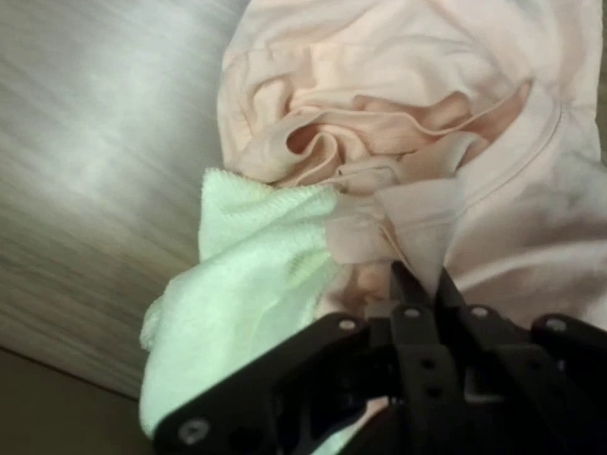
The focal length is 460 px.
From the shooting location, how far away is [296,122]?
0.204 meters

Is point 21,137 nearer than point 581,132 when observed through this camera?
No

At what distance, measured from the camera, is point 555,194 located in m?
0.184

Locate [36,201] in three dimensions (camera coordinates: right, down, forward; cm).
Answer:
(-13.5, -1.3, 24.7)

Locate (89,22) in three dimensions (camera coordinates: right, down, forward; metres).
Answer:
(-0.102, -0.098, 0.230)

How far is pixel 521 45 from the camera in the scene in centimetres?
21.3

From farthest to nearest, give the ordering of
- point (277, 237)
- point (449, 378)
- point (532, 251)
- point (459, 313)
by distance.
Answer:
point (277, 237) > point (532, 251) > point (459, 313) > point (449, 378)

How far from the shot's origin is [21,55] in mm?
233

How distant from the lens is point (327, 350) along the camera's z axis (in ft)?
0.355

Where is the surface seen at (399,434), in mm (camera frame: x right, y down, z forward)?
(18, 38, 84)

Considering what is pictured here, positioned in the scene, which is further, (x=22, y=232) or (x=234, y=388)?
(x=22, y=232)

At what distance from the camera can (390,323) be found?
0.124 metres

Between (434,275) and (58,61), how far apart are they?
0.205m

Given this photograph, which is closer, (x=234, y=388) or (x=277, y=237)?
(x=234, y=388)

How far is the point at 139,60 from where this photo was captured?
9.17 inches

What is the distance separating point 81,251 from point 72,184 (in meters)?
0.036

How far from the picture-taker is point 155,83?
0.235m

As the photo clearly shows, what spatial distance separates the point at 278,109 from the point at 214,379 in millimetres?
127

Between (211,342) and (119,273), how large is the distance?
0.262ft

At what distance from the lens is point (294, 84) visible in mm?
218

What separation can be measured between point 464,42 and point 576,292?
0.390 feet

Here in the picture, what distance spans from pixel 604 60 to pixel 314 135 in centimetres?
15.7

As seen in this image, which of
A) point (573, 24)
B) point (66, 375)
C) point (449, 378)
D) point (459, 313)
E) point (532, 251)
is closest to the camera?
point (449, 378)
